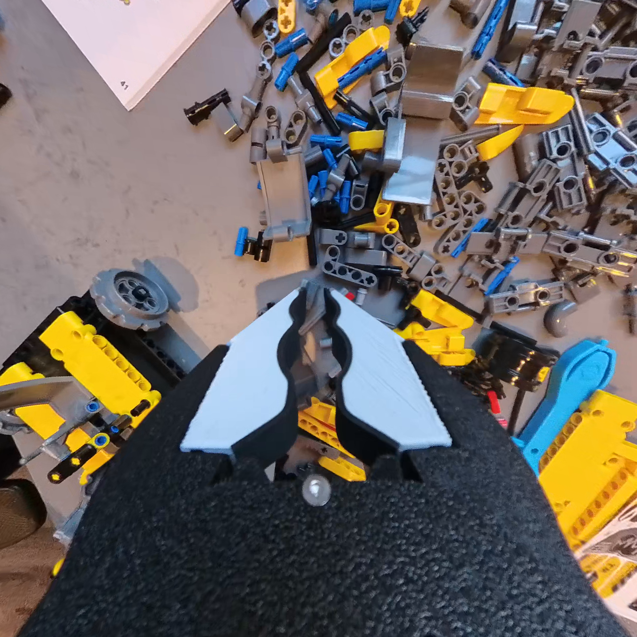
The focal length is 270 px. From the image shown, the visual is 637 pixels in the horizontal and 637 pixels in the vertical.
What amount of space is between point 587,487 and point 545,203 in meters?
0.168

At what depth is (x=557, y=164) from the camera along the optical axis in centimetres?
12.6

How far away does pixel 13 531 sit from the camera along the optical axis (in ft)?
0.969

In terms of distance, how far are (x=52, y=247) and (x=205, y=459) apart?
0.190 metres

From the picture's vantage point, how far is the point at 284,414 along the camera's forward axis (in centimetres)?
7.0

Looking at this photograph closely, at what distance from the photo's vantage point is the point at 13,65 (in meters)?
0.140

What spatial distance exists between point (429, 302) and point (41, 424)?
0.230 m

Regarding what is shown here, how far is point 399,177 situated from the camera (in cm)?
12.9

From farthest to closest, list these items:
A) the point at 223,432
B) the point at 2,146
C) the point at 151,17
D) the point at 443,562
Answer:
the point at 2,146, the point at 151,17, the point at 223,432, the point at 443,562

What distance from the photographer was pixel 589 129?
0.122m

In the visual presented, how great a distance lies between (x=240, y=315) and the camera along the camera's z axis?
0.168 meters

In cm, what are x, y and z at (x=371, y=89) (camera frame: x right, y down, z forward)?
(2.6, -11.0, 12.8)

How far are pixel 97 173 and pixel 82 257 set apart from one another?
0.051 meters

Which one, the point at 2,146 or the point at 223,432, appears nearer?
the point at 223,432

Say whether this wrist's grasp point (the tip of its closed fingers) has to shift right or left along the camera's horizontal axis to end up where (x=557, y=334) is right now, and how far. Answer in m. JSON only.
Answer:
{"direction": "right", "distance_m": 0.133}

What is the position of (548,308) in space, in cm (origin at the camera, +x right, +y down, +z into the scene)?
(13.0, -0.6, 15.1)

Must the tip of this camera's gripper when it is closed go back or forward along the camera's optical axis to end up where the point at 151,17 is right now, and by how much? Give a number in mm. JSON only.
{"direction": "back", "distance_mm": 23}

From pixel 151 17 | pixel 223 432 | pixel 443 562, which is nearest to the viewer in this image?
pixel 443 562

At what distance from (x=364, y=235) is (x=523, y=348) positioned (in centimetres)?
9.7

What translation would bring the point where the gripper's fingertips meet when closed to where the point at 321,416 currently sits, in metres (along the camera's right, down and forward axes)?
(0.003, 0.078, 0.023)

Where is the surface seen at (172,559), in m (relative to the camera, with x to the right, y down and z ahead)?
(-0.023, 0.039, 0.043)

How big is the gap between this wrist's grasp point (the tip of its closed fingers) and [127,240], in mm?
119

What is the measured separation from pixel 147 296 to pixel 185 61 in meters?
0.121

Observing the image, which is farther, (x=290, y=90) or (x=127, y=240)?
(x=127, y=240)

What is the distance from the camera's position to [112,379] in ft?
0.462

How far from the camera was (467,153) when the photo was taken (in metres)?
0.128
